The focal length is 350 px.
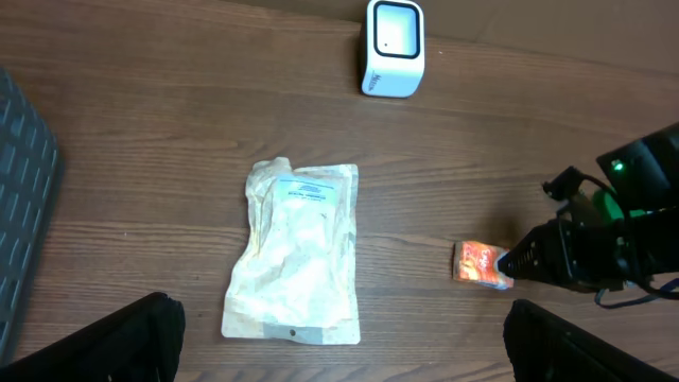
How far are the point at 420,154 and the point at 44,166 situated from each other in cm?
46.5

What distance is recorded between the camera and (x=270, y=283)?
0.391 m

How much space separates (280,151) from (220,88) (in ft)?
0.428

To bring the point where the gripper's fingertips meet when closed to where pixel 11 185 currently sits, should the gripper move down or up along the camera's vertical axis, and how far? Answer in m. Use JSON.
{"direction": "up", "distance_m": 0.040}

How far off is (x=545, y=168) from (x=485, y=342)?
307mm

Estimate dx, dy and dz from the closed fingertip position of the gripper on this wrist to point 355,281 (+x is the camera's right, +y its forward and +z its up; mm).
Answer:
(20, 344, -81)

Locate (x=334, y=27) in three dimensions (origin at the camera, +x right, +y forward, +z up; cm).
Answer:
(-1.1, 58.3, 28.0)

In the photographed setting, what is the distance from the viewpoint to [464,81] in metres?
0.601

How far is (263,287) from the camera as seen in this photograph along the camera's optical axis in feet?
1.273

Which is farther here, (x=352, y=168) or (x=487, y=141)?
(x=487, y=141)

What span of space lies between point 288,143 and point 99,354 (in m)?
0.433

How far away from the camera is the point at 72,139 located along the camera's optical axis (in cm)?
42.9

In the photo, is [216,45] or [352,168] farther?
[216,45]

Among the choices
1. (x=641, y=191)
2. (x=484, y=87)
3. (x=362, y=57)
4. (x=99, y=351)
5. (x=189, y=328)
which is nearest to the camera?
(x=99, y=351)

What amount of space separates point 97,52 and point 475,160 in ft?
1.897

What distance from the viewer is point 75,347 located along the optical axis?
0.064m

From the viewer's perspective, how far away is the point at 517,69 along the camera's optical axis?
639 mm

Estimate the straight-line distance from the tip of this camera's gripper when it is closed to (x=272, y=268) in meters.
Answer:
0.316

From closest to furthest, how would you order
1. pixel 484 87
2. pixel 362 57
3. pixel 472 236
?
pixel 472 236 → pixel 362 57 → pixel 484 87

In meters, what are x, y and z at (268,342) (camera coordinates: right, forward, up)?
(-0.083, 0.395, -0.173)

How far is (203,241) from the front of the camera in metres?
0.418

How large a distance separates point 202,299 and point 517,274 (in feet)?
1.237

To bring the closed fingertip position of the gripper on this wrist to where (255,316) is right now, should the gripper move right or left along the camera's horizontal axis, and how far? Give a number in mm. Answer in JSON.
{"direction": "left", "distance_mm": 93}

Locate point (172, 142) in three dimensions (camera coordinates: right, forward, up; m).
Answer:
(-0.223, 0.454, 0.065)

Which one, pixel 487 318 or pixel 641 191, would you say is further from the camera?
pixel 487 318

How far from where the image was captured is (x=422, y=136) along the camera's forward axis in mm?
541

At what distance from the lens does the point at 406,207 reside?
49.2cm
